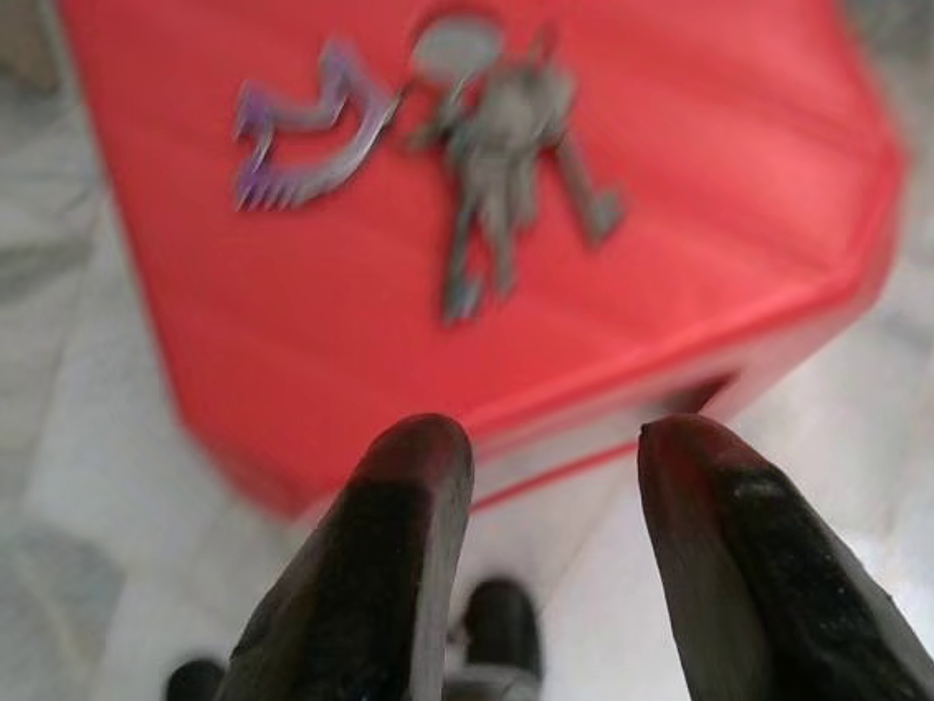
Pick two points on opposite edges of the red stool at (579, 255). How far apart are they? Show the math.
Actual size ≈ 25.3 cm
Opposite edges: (134, 255), (890, 255)
Size in pixels = 890 - 134 = 756 px
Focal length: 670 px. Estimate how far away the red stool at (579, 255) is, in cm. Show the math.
Distance from the camera = focal length * actual size / size in pixels = 670 * 25.3 / 756 = 22.4 cm
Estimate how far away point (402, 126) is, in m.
0.222
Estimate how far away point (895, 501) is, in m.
0.637
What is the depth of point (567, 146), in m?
0.219
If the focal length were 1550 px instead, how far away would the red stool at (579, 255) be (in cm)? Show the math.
Distance from the camera = focal length * actual size / size in pixels = 1550 * 25.3 / 756 = 51.9 cm
